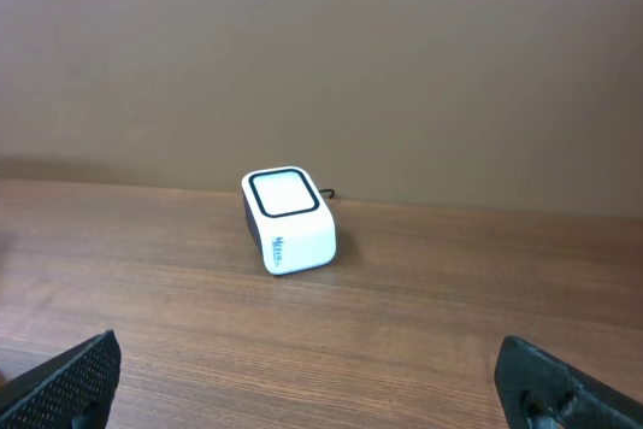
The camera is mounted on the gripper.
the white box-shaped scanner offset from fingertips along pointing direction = 0.330 m
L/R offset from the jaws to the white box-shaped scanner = left 0.023 m
